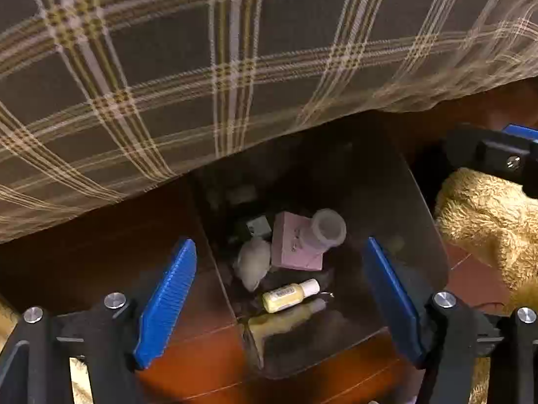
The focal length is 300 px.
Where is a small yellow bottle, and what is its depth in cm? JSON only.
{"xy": [289, 296], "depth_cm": 37.3}
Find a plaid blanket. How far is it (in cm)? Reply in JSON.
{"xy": [208, 18], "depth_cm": 7.0}
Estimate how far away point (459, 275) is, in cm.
46.7
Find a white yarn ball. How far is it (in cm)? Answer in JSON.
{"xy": [254, 262], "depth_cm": 38.7}
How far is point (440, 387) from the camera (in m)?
0.047
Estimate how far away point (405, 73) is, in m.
0.137
